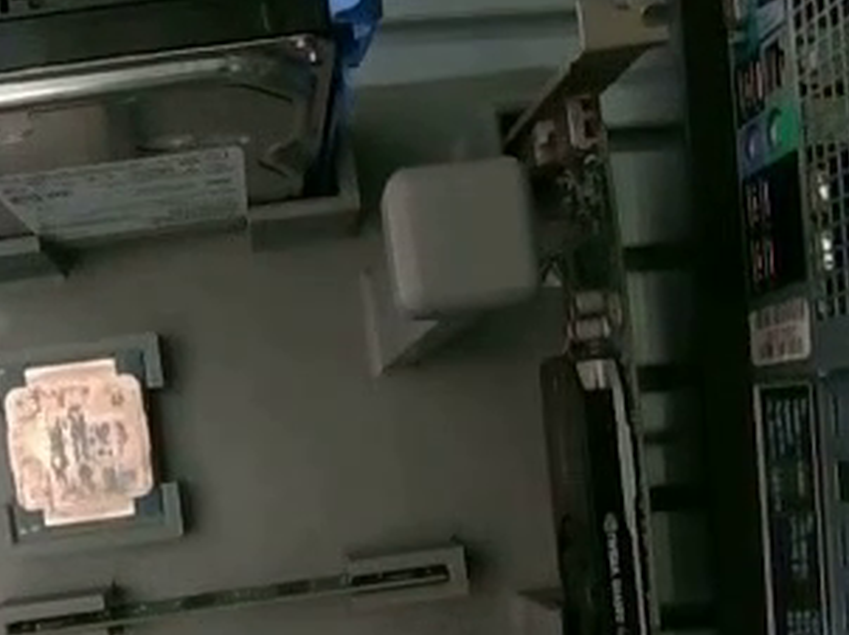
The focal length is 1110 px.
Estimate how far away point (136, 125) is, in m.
0.234
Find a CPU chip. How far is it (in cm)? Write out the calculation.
Pixel: (77, 445)
Edge pixels: (67, 363), (91, 525)
Size in the image = √((91 − 67)² + (525 − 363)²) = 164 px
Actual size ≈ 5.1 cm
Distance from the camera = focal length × actual size ÷ size in the image = 1110 × 5.1 ÷ 164 = 34.5 cm
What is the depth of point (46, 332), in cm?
35.4
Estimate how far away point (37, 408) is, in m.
0.342
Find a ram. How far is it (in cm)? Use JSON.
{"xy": [234, 597], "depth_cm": 35.2}
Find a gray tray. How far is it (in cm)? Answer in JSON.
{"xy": [293, 439], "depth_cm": 35.6}
